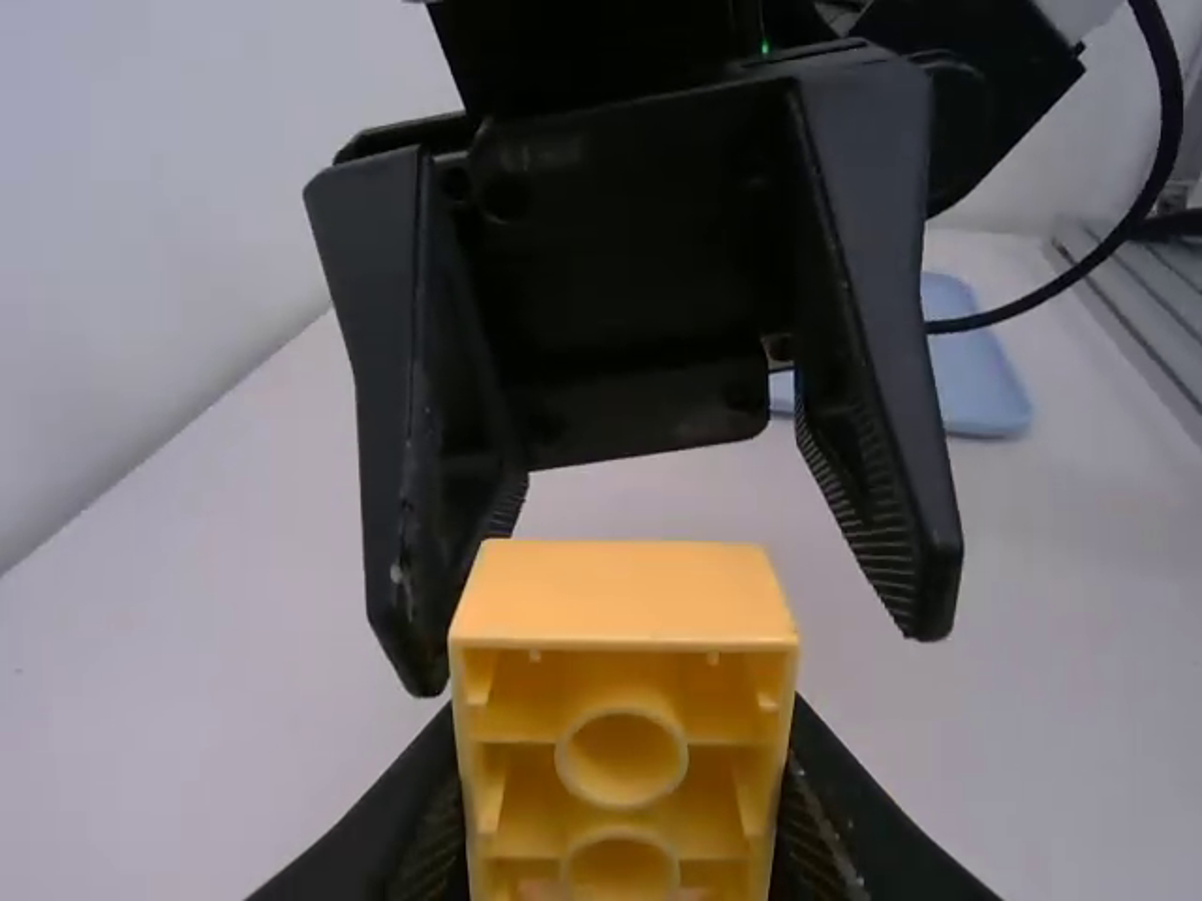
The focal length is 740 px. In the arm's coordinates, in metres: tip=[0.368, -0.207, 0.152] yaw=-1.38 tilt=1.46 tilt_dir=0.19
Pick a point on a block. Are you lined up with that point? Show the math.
Block: at (626, 650)
Spot straight below the gripper: (620, 723)
Error right in the image: about 0.002 m
Error up in the image: about -0.015 m (as if seen from straight overhead; perspective puts the point's pixel above the landing spot)
Image right, in the arm's axes = (cos(yaw), sin(yaw)) = (cos(-1.38), sin(-1.38)) = (0.190, -0.982)
Image up, in the arm's axes = (-sin(yaw), cos(yaw)) = (0.982, 0.190)
Move = error right * image right + error up * image up = 0.002 * (0.190, -0.982) + (-0.015) * (0.982, 0.190) = (-0.014, -0.005) m
Goal = tip + move = (0.368, -0.207) + (-0.014, -0.005) = (0.354, -0.212) m
Distance to move = sqrt((-0.014)^2 + (-0.005)^2) = 0.015 m
Lined up (within 0.02 m)? 0.015 < 0.02, so yes
